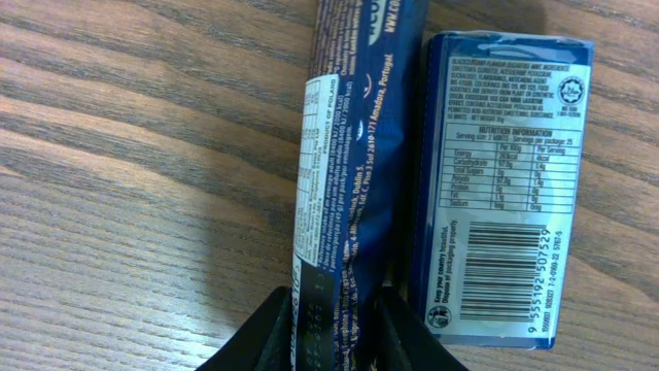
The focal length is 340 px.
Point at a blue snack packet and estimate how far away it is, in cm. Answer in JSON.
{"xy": [367, 40], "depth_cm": 7.1}
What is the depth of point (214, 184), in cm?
10.2
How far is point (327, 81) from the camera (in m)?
0.073
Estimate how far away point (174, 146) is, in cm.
10.0
